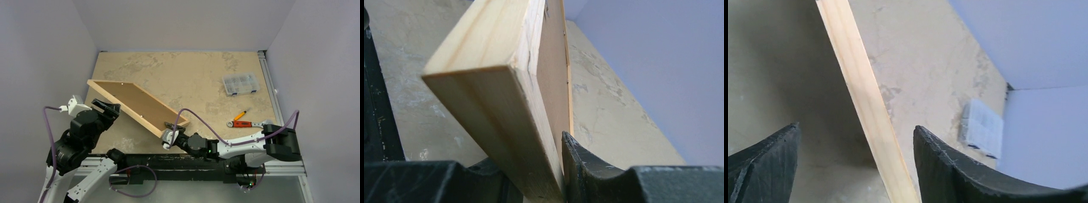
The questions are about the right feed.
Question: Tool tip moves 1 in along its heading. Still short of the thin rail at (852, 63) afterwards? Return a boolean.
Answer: True

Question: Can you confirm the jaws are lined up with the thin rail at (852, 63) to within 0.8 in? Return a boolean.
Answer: True

